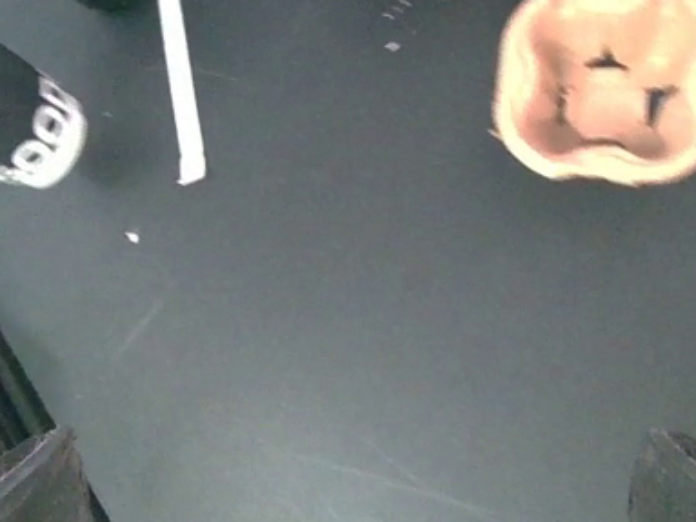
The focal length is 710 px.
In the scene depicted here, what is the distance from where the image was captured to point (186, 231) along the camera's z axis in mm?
440

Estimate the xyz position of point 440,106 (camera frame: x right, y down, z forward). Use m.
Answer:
(0.054, -0.090, 0.409)

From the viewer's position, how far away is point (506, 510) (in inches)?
14.34

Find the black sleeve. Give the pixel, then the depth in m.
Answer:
(20, 135), 0.385 m

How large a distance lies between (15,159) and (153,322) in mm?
124

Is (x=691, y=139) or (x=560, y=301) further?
(x=560, y=301)

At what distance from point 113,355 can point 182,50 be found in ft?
0.663

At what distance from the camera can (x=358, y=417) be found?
1.286 feet

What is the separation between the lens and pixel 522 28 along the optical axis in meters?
0.357

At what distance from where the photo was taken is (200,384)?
0.420m

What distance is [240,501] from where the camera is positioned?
0.402 m

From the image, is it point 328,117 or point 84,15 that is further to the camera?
point 84,15

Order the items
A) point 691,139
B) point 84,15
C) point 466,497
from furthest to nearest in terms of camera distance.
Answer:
1. point 84,15
2. point 466,497
3. point 691,139

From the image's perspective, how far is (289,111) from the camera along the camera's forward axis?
0.434 meters

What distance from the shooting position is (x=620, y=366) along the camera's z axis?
0.361 meters

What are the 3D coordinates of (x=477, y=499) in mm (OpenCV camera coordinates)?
(66, 121, 369)

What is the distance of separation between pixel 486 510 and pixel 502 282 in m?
0.116

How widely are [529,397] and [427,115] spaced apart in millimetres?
166
